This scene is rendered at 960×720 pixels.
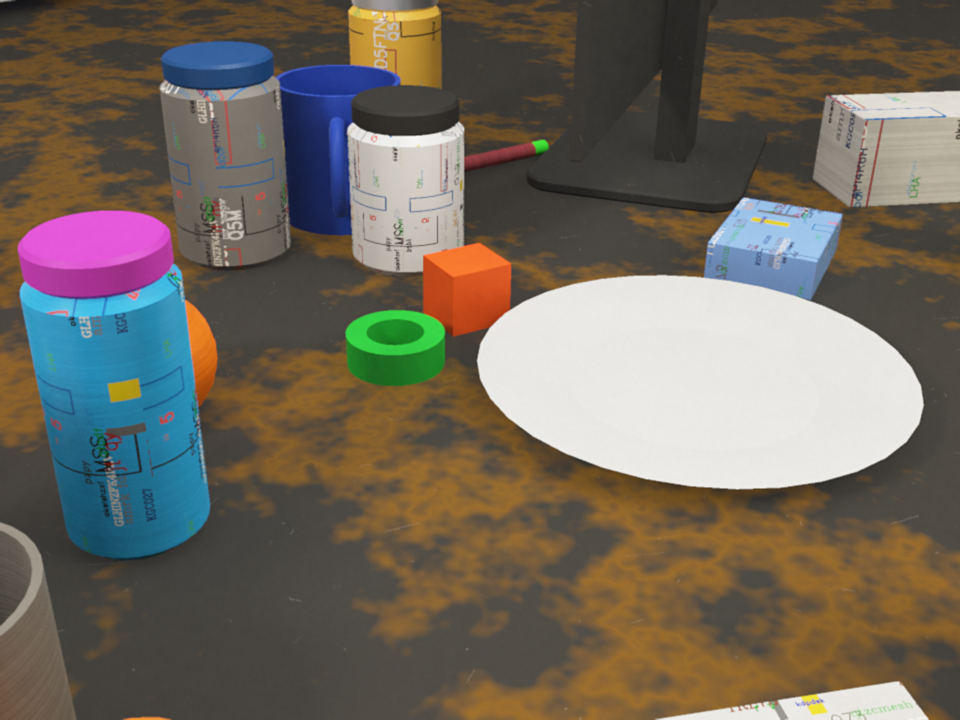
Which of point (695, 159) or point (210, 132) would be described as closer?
point (210, 132)

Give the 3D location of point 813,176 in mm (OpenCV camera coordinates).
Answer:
(271, -149, 909)

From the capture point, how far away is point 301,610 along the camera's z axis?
444mm

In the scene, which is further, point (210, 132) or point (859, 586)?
point (210, 132)

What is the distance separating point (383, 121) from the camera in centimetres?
67.9

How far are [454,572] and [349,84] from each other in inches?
18.56

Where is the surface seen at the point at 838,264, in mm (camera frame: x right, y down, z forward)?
(243, -65, 757)

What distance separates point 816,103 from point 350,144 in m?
0.598

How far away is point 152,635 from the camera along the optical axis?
1.410 ft

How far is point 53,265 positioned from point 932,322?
51.1 cm

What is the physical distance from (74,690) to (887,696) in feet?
0.918

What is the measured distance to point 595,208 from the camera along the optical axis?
0.845 metres

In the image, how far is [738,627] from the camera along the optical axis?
0.438 m

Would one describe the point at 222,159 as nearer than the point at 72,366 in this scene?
No

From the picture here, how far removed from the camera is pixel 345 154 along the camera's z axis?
0.764m

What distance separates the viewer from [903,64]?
4.151ft

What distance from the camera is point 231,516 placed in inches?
19.59
